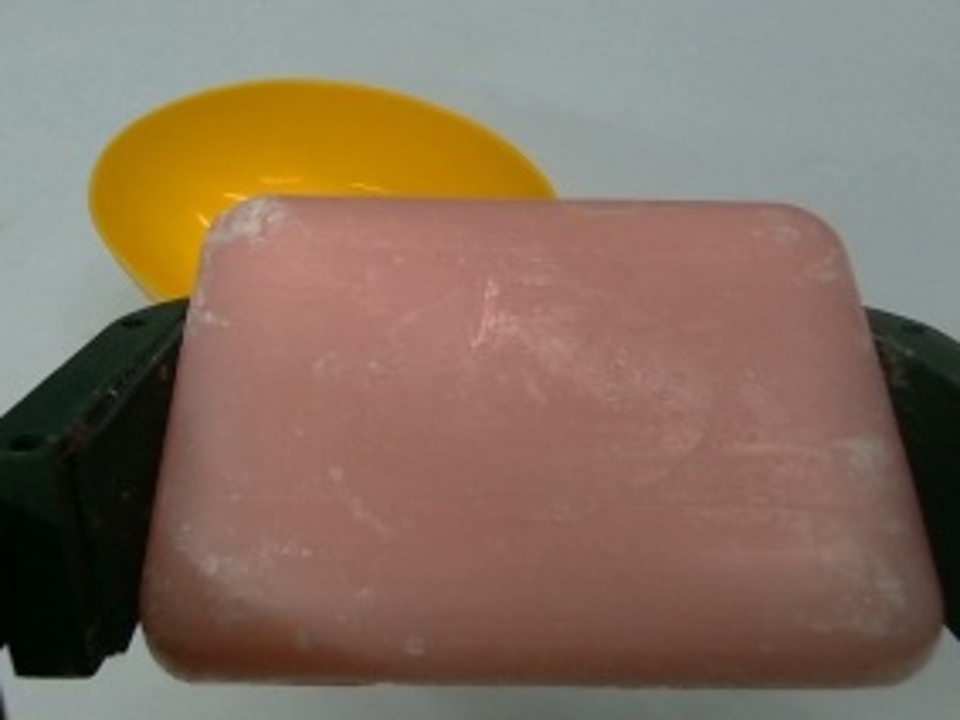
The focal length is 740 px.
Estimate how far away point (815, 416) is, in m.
0.073
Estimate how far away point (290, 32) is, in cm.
30.4
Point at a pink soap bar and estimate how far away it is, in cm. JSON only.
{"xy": [534, 466], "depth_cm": 7.0}
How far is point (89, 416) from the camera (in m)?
0.069
